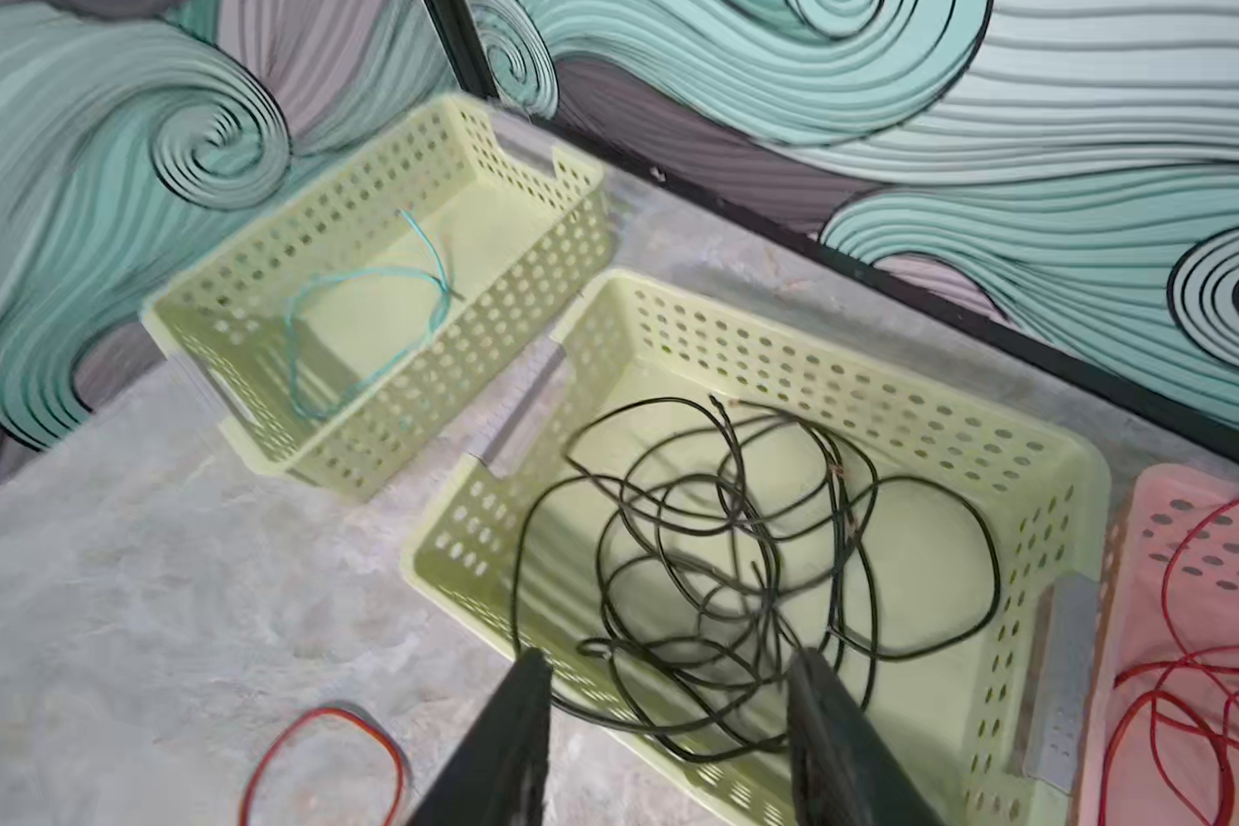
Is the pale green rectangular basket @ [515, 226]'s width under 70cm? Yes or no? -> yes
Of the pink basket @ [1237, 598] and the pale green rectangular basket @ [515, 226], which lies nearer to the camera? -> the pink basket
